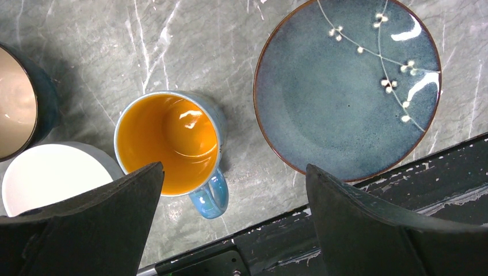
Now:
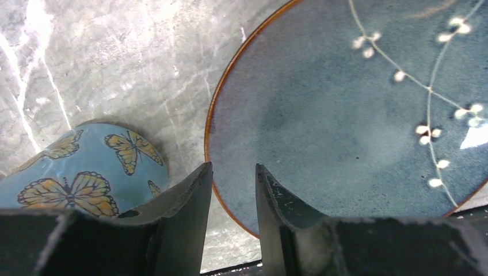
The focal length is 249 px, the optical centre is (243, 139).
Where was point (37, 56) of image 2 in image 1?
[160, 57]
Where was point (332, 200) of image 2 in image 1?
[339, 140]
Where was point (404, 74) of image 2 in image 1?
[362, 48]
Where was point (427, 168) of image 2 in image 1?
[397, 109]
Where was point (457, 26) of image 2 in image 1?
[380, 18]
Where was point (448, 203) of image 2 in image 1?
[418, 131]
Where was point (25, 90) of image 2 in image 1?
[149, 77]
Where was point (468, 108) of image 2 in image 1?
[406, 64]
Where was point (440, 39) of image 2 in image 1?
[375, 26]
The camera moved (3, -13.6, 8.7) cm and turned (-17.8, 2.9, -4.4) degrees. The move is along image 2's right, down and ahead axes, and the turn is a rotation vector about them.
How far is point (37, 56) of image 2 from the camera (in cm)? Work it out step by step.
In image 1: (160, 57)
Lens distortion: small
Corrected for the turn = (160, 57) rotated by (17.8, -2.9, 4.4) degrees = (140, -54)
Disparity in y = -54 - 56 = -110 px
Pixels from centre = -54 - 139 = -193 px
Depth = (focal length * move down - pixels from centre * move ahead) / disparity = (249 * (-13.6) - (-193) * 8.7) / (-110) = (-3386.4 - (-1679.1)) / (-110) = -1707.3 / (-110) = 15.5 cm
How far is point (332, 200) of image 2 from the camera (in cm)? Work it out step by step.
In image 1: (339, 140)
Lens distortion: small
Corrected for the turn = (339, 140) rotated by (17.8, -2.9, 4.4) degrees = (331, 68)
Disparity in y = 68 - 200 = -132 px
Pixels from centre = 68 - 139 = -71 px
Depth = (focal length * move down - pixels from centre * move ahead) / disparity = (249 * (-13.6) - (-71) * 8.7) / (-132) = (-3386.4 - (-617.7)) / (-132) = -2768.7 / (-132) = 21.0 cm
